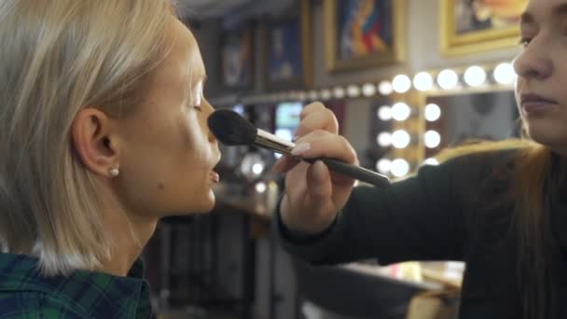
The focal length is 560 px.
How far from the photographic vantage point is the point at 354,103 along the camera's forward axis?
6.58 feet

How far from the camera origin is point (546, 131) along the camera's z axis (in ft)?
1.79

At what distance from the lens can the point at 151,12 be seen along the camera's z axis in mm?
483

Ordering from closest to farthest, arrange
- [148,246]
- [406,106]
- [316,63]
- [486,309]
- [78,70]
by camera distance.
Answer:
[78,70]
[486,309]
[406,106]
[316,63]
[148,246]

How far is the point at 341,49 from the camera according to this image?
2.07 metres

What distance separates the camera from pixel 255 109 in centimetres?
272

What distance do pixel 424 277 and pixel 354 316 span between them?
7.6 inches

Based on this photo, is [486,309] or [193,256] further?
[193,256]

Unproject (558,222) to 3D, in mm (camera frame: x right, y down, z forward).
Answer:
(296, 68, 609)

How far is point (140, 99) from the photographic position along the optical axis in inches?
18.6

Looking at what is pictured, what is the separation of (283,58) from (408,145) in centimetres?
96

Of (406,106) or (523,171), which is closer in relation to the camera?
(523,171)

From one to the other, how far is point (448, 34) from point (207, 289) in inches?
77.9

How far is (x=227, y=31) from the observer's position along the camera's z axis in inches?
122

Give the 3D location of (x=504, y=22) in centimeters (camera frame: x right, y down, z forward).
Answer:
(57, -35, 145)

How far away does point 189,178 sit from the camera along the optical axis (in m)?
0.50

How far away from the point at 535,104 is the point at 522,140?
23cm

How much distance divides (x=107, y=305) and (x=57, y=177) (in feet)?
0.36

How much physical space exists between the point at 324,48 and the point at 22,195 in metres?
1.91

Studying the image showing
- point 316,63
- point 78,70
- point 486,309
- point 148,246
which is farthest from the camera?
point 148,246

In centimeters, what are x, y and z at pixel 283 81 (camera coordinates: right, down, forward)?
(0, -35, 256)

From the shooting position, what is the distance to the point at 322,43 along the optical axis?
2.28m

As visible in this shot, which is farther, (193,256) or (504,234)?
(193,256)
